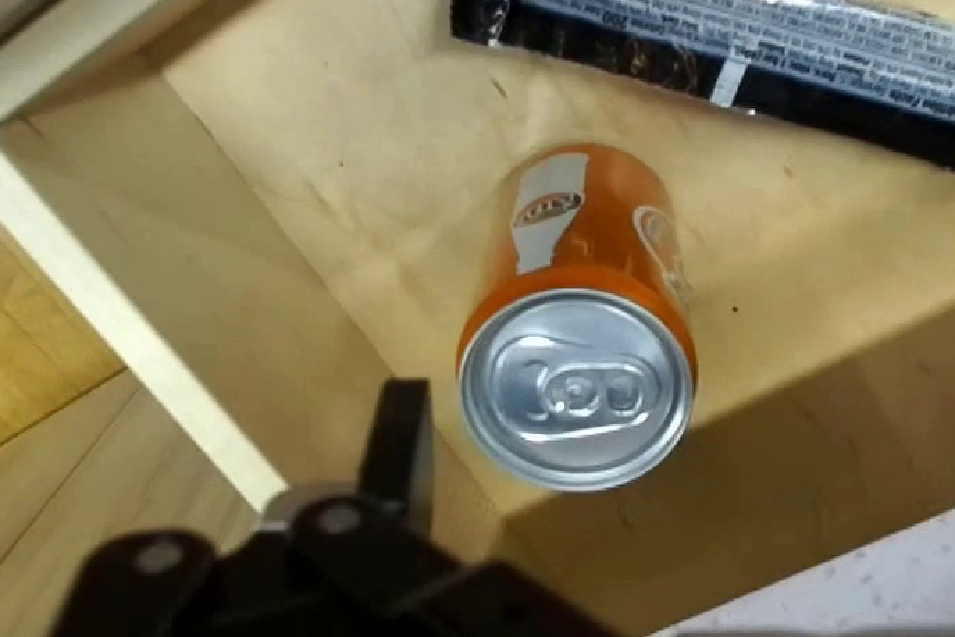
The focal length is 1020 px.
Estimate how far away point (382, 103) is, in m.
0.309
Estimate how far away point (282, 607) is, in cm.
11.2
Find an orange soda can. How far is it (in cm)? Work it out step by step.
Position in the image: (577, 356)
Edge pixels: (470, 317), (686, 317)
Span in pixels = 686 - 470 = 216 px
True span ≈ 4.8 cm
Depth = focal length · true span / span in pixels = 1020 · 4.8 / 216 = 22.7 cm
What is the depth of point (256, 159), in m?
0.319
